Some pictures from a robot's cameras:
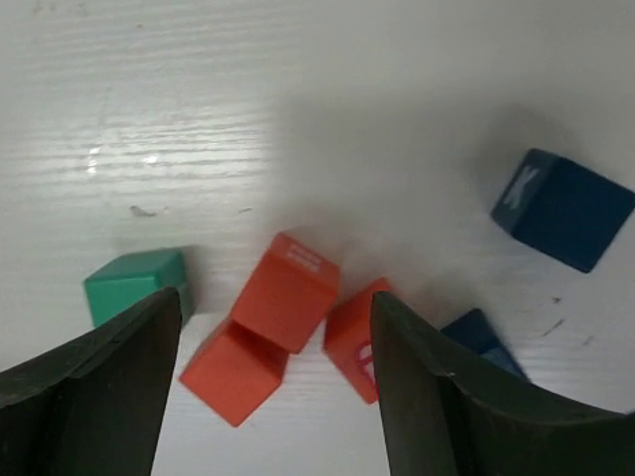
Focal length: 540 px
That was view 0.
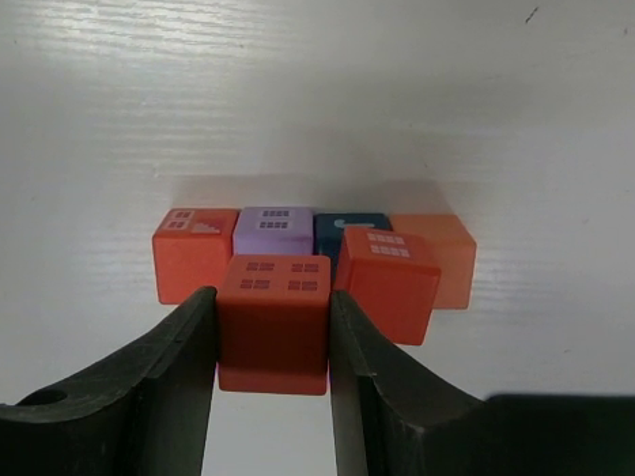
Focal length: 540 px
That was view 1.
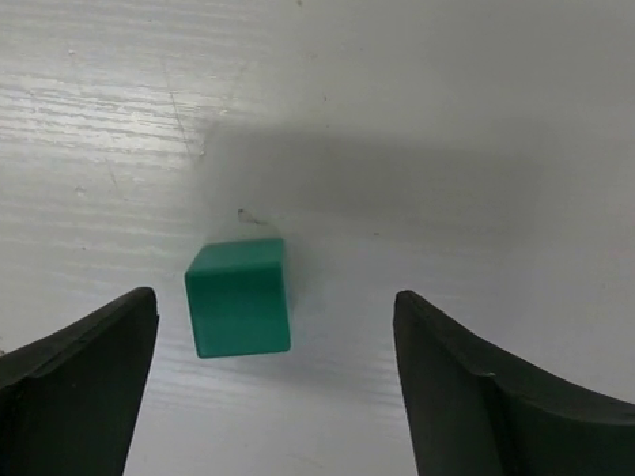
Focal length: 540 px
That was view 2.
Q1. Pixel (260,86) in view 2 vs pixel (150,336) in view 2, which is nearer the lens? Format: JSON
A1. {"estimate": "pixel (150,336) in view 2"}

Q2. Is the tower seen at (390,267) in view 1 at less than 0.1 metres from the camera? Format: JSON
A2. {"estimate": false}

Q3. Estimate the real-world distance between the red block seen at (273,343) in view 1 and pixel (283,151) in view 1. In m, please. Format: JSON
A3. {"estimate_m": 0.098}

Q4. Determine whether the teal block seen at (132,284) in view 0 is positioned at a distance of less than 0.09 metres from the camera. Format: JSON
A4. {"estimate": false}

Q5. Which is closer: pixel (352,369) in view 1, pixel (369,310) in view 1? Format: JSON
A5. {"estimate": "pixel (352,369) in view 1"}

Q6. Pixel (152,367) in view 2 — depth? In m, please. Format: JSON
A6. {"estimate_m": 0.198}

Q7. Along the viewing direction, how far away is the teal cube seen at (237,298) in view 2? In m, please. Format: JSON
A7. {"estimate_m": 0.160}

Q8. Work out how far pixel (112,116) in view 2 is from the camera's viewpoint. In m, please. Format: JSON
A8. {"estimate_m": 0.173}

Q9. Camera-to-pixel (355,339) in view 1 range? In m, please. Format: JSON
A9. {"estimate_m": 0.103}

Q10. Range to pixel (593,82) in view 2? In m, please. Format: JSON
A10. {"estimate_m": 0.175}

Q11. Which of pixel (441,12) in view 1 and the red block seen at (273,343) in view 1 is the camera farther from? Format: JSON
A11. {"estimate": "pixel (441,12) in view 1"}

